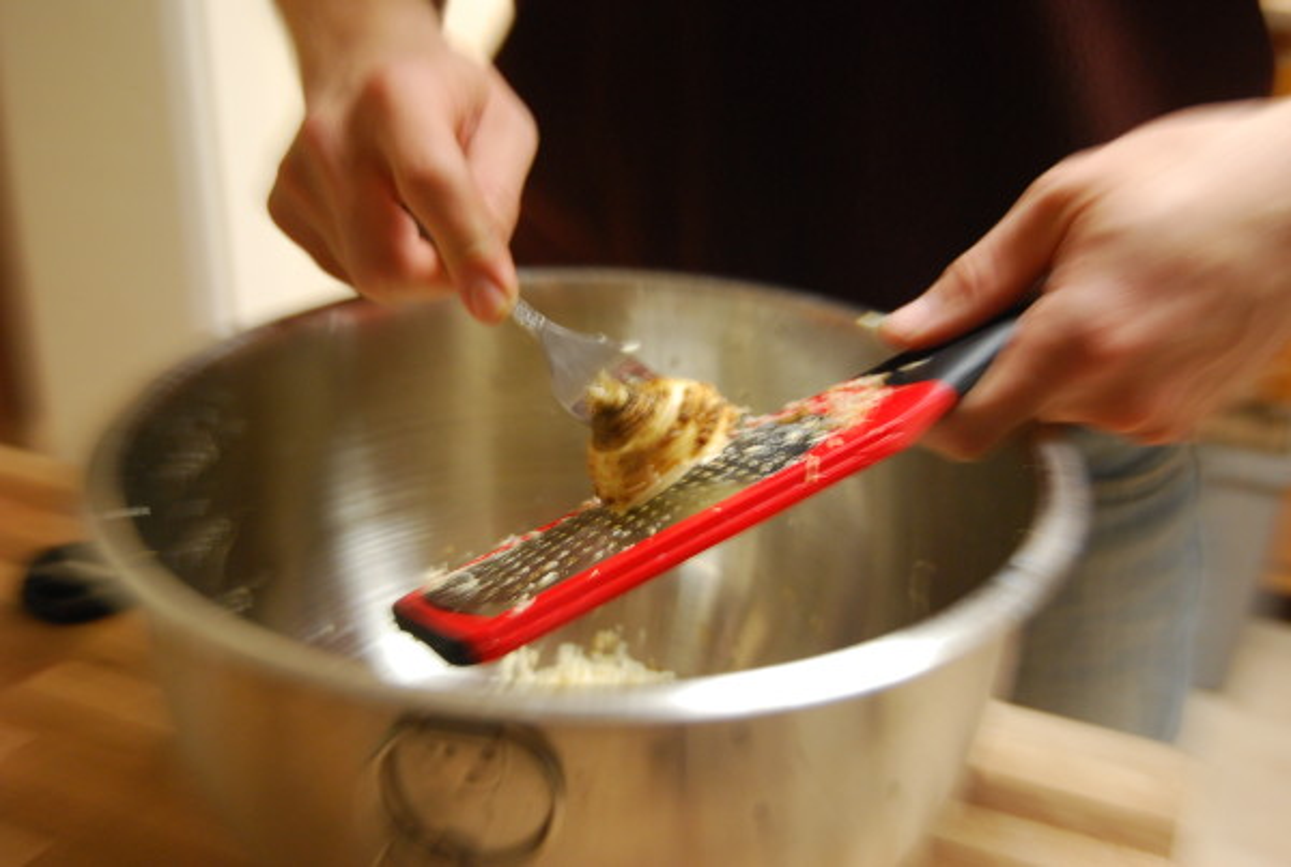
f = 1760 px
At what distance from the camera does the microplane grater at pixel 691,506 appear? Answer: 0.557 m
